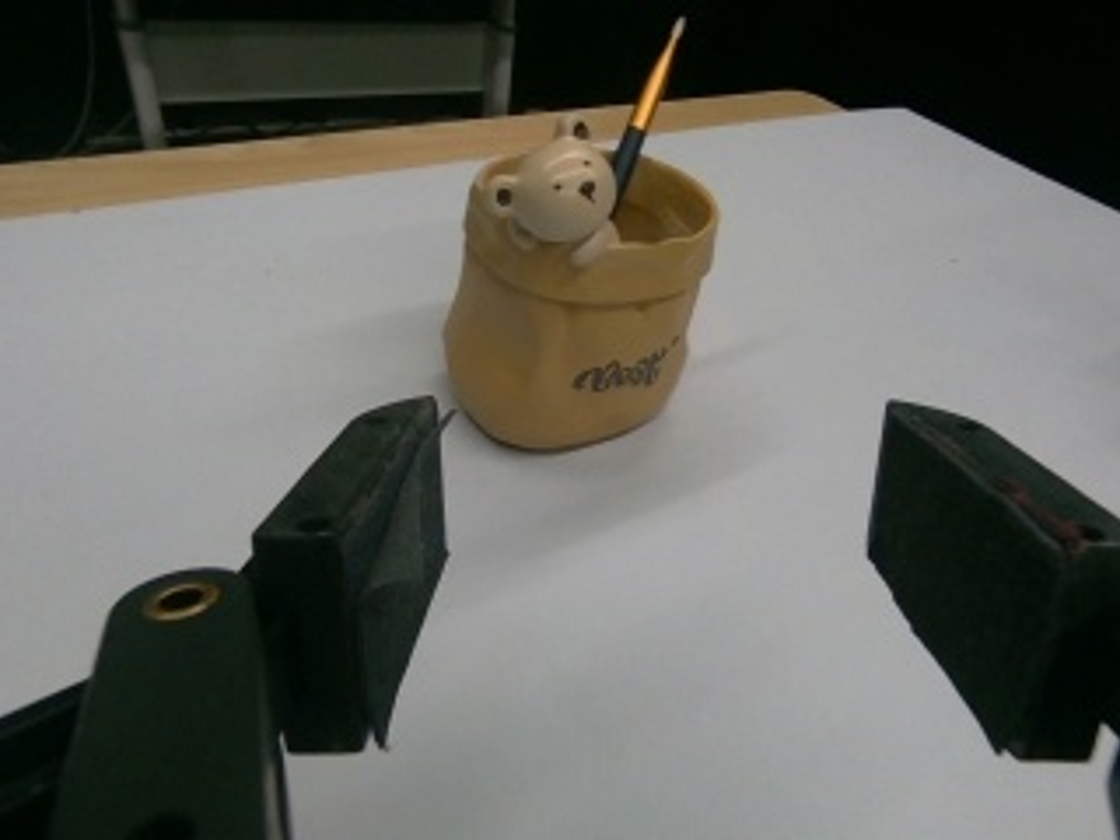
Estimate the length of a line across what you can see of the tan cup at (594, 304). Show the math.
True span: about 7.3 cm
Edges: (461, 280), (688, 321)
Apparent span = sqrt((688 - 461)^2 + (321 - 280)^2) = 231 px
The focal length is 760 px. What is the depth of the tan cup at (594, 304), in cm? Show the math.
Distance = focal length * true span / apparent span = 760 * 7.3 / 231 = 24.0 cm
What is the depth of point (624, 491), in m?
0.247
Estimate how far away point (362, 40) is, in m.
1.536
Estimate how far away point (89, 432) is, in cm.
23.1
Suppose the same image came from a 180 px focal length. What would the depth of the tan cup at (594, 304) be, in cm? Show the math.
Distance = focal length * true span / apparent span = 180 * 7.3 / 231 = 5.7 cm
